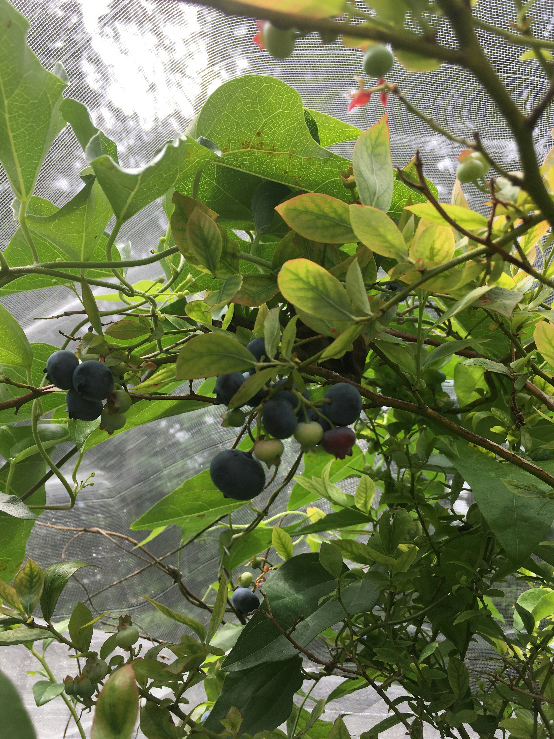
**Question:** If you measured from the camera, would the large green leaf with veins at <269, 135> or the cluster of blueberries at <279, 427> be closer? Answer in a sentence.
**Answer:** Looking at the large green leaf with veins at <269, 135> and the cluster of blueberries at <279, 427>, what sits nearer the lens is the cluster of blueberries.

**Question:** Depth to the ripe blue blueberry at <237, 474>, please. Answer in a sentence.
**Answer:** The depth of the ripe blue blueberry at <237, 474> is 200 millimetres.

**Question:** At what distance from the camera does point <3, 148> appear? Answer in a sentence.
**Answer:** By my estimate, point <3, 148> is 229 millimetres from the camera.

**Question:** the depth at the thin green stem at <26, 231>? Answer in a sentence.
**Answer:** Seen from the camera, the thin green stem at <26, 231> lies at a depth of 225 millimetres.

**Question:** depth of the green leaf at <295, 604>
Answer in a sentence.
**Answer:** The photo places the green leaf at <295, 604> at a depth of 266 millimetres.

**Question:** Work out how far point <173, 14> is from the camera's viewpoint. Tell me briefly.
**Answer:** The depth of point <173, 14> is 324 millimetres.

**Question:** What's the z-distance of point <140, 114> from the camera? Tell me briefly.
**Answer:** The scene depth at point <140, 114> is 359 millimetres.

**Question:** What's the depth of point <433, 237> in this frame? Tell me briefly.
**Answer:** Measured from the camera, point <433, 237> is 191 millimetres away.

